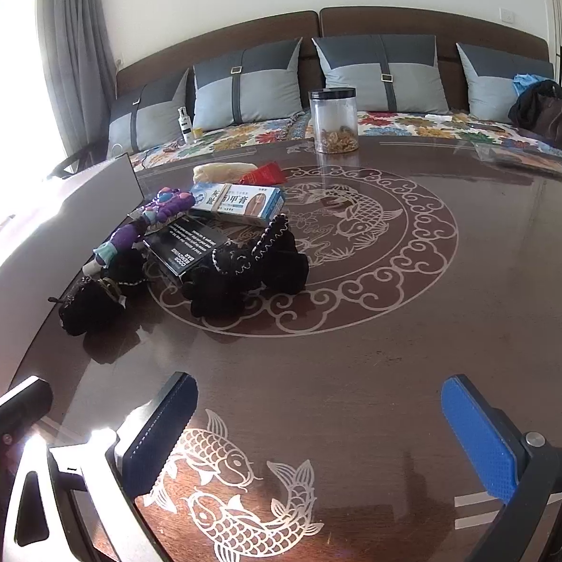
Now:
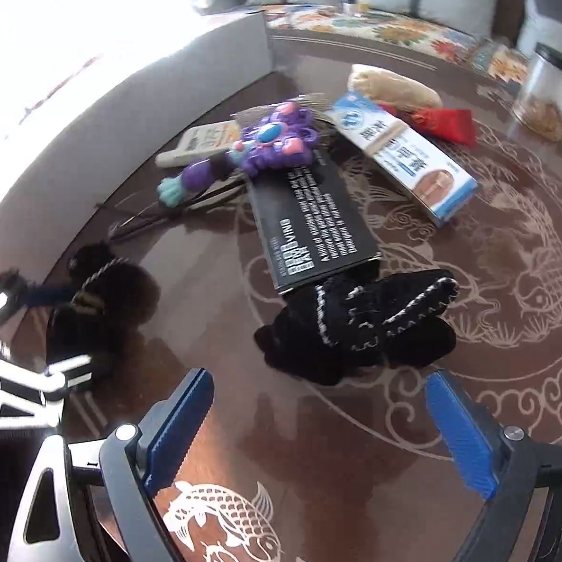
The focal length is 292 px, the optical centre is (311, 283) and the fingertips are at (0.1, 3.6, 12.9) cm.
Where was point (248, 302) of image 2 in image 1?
[165, 311]
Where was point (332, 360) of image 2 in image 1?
[226, 290]
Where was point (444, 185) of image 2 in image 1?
[261, 200]
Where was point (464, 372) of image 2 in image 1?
[321, 280]
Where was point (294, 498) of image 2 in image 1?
[237, 406]
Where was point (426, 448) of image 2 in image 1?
[317, 328]
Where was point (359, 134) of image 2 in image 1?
[206, 204]
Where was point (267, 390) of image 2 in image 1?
[192, 343]
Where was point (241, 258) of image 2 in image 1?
[155, 295]
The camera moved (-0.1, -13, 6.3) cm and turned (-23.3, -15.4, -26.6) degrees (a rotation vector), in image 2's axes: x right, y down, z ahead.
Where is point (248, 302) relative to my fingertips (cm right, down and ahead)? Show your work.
Match in image 1: (165, 311)
Lens distortion: large, but it mostly cancels out here
Without the rotation = (165, 311) rotated by (23.3, 15.4, 26.6) degrees = (274, 144)
Shift in y = 144 - 302 = -158 px
Pixels from centre = 144 - 283 = -139 px
Depth = (focal length * move down - pixels from centre * move ahead) / shift = (292 * (-13) - (-139) * 6.3) / (-158) = (-3796 - (-875.7)) / (-158) = -2920.3 / (-158) = 18.5 cm
Right of the camera = (x - centre x) * depth / focal length = (248 - 311) * 18.5 / 292 = -4.0 cm
Down from the camera = (y - centre y) * depth / focal length = (302 - 283) * 18.5 / 292 = 1.2 cm
From the fingertips = (right, down, depth) - fingertips = (-4.0, 1.2, 18.5) - (0.1, 3.6, 12.9) = (-4.1, -2.4, 5.6) cm
Would the fingertips close on that exact spot? no
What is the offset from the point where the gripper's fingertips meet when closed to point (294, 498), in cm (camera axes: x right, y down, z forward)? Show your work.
Match in image 1: (237, 406)
Lens distortion: too large to triangulate
Depth: about 12.8 cm
Right of the camera: about -0.9 cm
Down from the camera: about 11.7 cm
From the fingertips = (right, down, depth) - fingertips = (-0.9, 11.7, 12.8) - (0.1, 3.6, 12.9) = (-1.0, 8.1, -0.1) cm
Would the fingertips close on that exact spot? no
